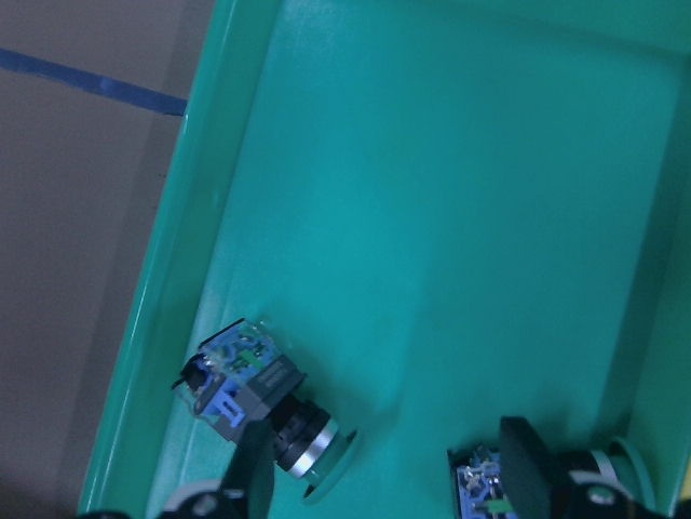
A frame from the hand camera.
By my estimate, pixel x=636, y=163 is 23.4 centimeters from the camera.
In camera coordinates, pixel x=470, y=213 has a depth of 23.7 centimeters.
The range from the camera to pixel x=403, y=268 is 23.7 centimeters.
Looking through the camera, pixel x=523, y=88 is about 23.9 centimeters away.
The camera sees pixel x=524, y=207 at a depth of 23.6 centimeters.
